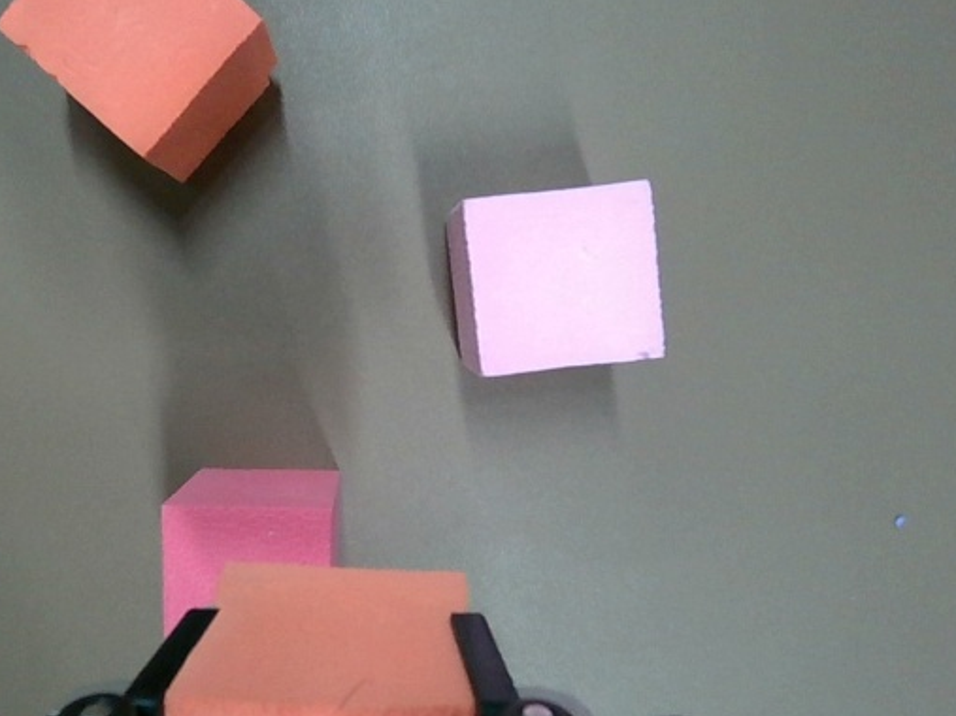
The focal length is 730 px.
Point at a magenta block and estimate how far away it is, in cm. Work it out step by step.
Position in the image: (553, 266)
Edge pixels: (547, 192), (565, 366)
Size in pixels = sqrt((565 - 547)^2 + (366 - 192)^2) = 175 px
Actual size ≈ 5.8 cm
Depth = focal length * actual size / size in pixels = 730 * 5.8 / 175 = 24.2 cm
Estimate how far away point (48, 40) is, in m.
0.229
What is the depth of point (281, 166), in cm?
29.4
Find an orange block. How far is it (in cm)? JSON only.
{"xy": [146, 38], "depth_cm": 23.0}
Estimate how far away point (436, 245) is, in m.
0.300
